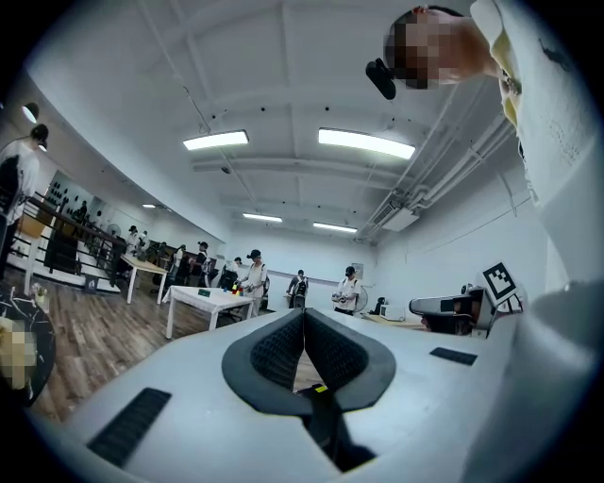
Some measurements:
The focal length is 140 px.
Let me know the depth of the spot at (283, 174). Close to 338.7 cm.
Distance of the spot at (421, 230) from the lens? Around 308.0 cm.
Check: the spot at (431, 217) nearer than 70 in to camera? no
